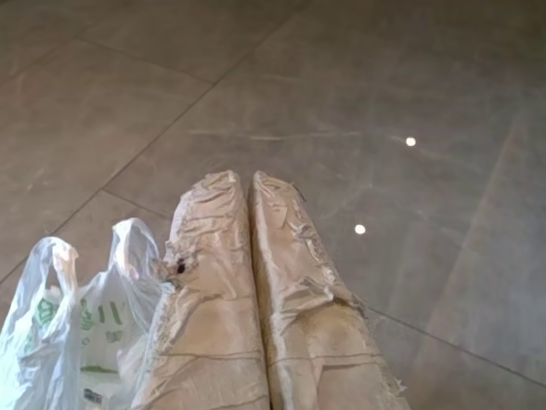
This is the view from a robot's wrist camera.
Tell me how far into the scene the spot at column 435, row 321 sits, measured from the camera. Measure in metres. 0.95
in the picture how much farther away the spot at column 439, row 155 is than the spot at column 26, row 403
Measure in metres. 0.73
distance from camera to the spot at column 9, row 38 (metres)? 1.48
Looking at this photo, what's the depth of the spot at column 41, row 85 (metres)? 1.34
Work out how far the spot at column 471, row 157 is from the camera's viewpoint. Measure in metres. 1.26
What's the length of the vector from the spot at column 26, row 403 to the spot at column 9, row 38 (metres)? 1.21
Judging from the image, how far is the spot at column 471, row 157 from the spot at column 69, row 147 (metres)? 0.81
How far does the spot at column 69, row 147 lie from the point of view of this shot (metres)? 1.18
